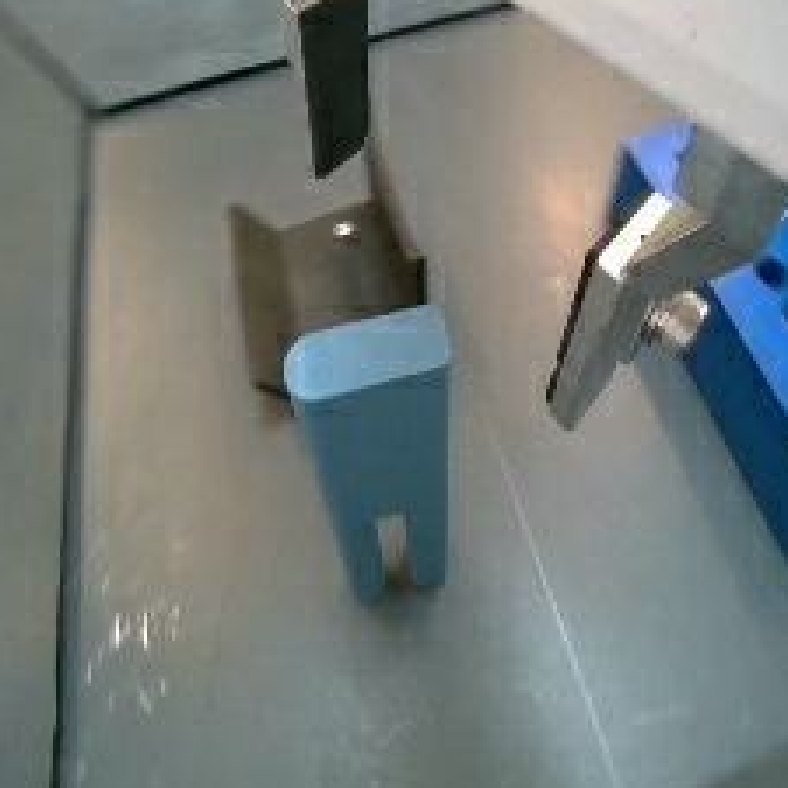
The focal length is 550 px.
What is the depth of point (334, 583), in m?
0.295
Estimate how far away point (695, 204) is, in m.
0.091
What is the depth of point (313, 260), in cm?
39.1
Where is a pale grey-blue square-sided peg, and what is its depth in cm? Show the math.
Location: (376, 439)
Edge pixels: (318, 472), (447, 440)
Apparent size = √((447 − 318)² + (472 − 440)²) = 133 px
Actual size ≈ 4.7 cm
Depth = focal length × actual size ÷ apparent size = 550 × 4.7 ÷ 133 = 19.4 cm
